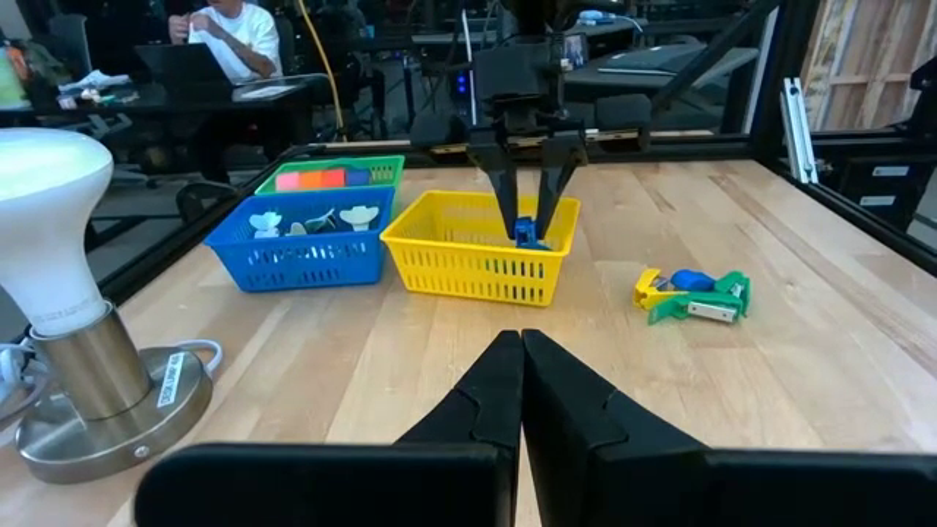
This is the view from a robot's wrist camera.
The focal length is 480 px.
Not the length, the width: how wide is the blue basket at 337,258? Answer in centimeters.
14.0 centimeters
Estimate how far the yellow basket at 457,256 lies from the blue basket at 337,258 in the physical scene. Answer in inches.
4.4 inches
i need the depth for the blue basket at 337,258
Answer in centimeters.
40.8 centimeters
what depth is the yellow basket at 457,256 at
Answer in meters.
0.368 meters
